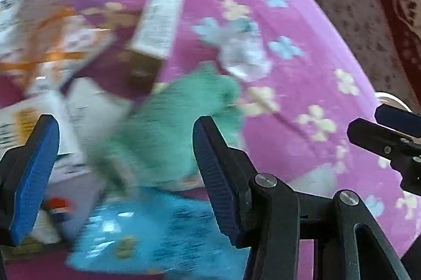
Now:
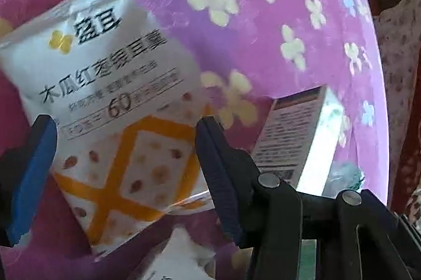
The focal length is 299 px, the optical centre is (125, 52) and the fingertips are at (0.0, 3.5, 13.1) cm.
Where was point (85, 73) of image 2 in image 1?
[6, 19]
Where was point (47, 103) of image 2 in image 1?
out of view
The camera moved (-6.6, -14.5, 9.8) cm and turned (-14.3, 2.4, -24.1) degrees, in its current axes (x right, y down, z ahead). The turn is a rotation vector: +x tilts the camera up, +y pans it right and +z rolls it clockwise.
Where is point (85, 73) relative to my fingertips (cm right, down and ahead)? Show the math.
Same point in image 1: (6, 19)
Lens distortion: small
Corrected for the turn = (6, 19) rotated by (14.3, -2.4, 24.1) degrees = (24, -114)
Shift in y = -114 - 73 = -187 px
Pixels from centre = -114 - 52 = -166 px
Depth = (focal length * move down - pixels from centre * move ahead) / shift = (299 * (-14.5) - (-166) * 9.8) / (-187) = (-4335.5 - (-1626.8)) / (-187) = -2708.7 / (-187) = 14.5 cm
Right of the camera = (x - centre x) * depth / focal length = (85 - 125) * 14.5 / 299 = -1.9 cm
Down from the camera = (y - centre y) * depth / focal length = (73 - 52) * 14.5 / 299 = 1.0 cm
Offset = (right, down, depth) - fingertips = (-1.9, 1.0, 14.5) - (0.0, 3.5, 13.1) = (-1.9, -2.5, 1.4) cm
Between the fingers? no
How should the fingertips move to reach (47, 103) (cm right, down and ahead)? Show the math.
Same point in image 1: out of view, so can't triangulate
Depth by eye ≈ 13.2 cm
Right of the camera ≈ -3.6 cm
Down from the camera ≈ 2.4 cm
Offset = (right, down, depth) - fingertips = (-3.6, 2.4, 13.2) - (0.0, 3.5, 13.1) = (-3.6, -1.1, 0.1) cm
Between the fingers? maybe
